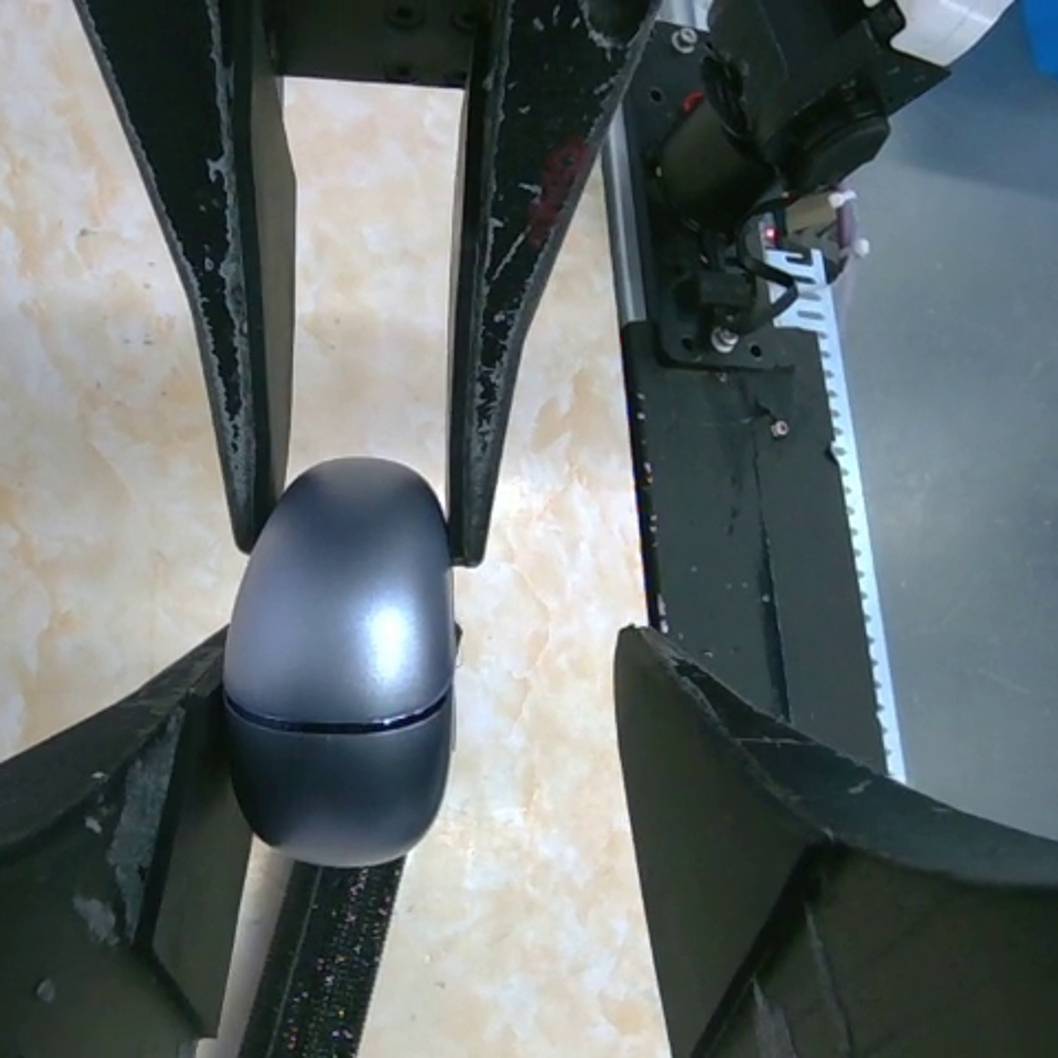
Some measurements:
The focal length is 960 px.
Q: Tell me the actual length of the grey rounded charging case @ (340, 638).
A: approximately 51 mm
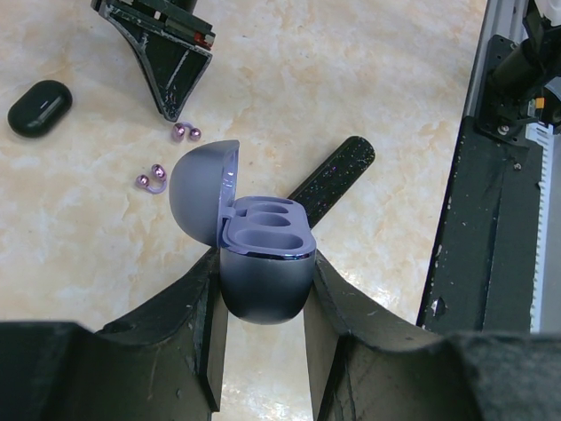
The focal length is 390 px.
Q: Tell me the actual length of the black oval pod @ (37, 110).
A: approximately 67 mm
